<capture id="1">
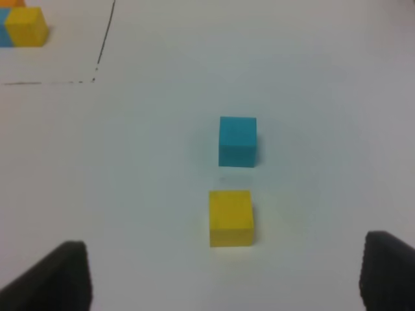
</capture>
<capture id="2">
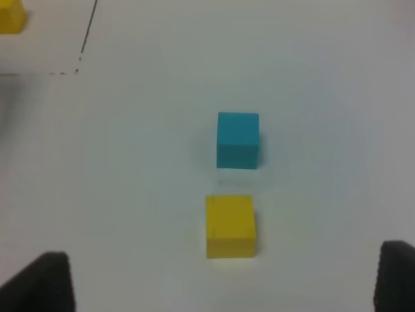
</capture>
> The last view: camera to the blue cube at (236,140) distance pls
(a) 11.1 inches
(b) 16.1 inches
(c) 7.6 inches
b
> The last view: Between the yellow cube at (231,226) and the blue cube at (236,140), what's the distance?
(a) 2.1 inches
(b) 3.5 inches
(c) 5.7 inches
b
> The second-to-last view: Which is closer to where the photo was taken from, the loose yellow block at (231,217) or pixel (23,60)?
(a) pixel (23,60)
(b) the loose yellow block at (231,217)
b
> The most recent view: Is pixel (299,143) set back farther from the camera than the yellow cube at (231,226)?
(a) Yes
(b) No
a
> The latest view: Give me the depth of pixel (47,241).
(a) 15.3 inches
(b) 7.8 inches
a
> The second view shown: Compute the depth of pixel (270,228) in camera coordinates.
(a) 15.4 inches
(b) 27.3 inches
a
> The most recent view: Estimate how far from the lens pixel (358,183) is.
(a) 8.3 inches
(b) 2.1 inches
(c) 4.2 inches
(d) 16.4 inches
d
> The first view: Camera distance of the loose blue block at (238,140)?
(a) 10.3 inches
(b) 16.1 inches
b
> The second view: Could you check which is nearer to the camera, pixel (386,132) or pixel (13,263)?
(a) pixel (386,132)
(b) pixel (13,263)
b
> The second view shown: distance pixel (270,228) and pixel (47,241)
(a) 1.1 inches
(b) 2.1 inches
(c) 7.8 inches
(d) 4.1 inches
c
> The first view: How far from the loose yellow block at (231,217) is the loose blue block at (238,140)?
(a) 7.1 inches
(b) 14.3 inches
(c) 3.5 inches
c
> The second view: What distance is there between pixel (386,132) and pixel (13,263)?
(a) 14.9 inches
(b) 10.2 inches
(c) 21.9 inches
a
